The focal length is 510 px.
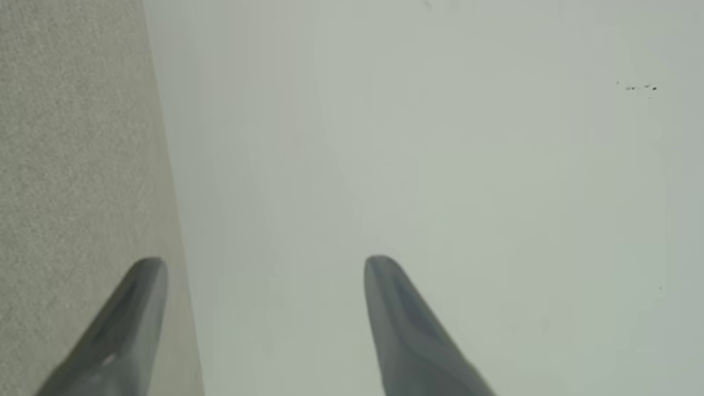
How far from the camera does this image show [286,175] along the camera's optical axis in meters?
0.661

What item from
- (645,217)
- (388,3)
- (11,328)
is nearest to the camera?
(11,328)

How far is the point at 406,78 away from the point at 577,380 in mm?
586

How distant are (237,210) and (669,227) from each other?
1.892ft

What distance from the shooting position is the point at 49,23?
193 millimetres

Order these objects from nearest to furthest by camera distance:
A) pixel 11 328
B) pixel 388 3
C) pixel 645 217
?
pixel 11 328 < pixel 388 3 < pixel 645 217

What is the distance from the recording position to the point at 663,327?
799 millimetres

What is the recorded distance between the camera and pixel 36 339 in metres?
0.180

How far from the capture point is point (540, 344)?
81.4 cm

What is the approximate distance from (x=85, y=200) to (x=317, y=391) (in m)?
0.723

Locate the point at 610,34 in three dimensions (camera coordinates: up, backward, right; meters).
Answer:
(0.177, -0.598, 0.279)

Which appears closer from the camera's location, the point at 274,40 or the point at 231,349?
the point at 274,40

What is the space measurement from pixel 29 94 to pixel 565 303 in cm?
76.4

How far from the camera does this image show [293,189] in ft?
2.198

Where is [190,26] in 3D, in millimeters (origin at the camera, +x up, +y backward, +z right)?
(196, -569, -184)

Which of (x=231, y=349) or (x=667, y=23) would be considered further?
(x=231, y=349)

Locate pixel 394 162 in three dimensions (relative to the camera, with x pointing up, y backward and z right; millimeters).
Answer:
(44, -659, 51)

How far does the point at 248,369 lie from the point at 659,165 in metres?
0.662

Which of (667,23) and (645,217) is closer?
(667,23)

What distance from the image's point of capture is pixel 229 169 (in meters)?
0.653

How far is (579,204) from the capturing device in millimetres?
697

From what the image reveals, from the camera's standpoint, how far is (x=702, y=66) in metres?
0.618
